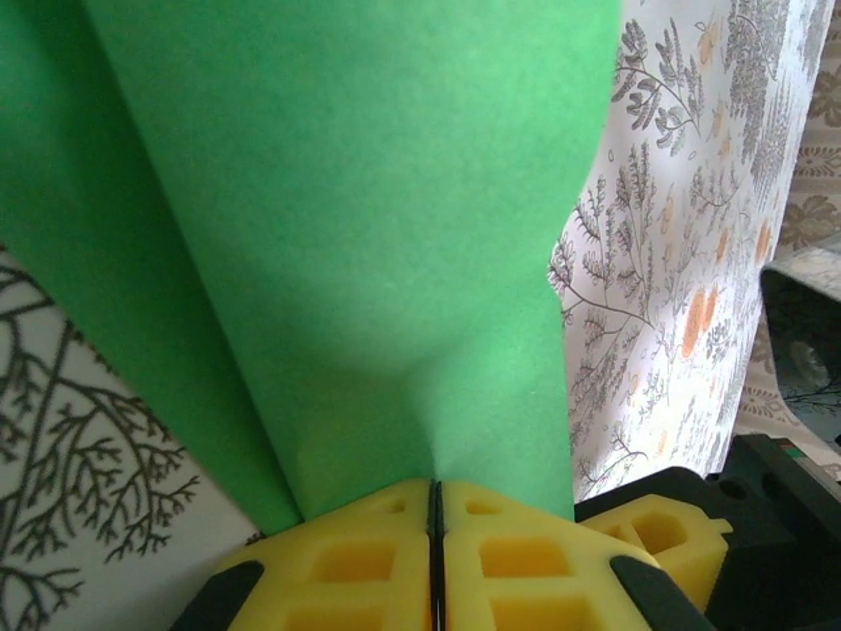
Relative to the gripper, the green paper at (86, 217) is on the left.
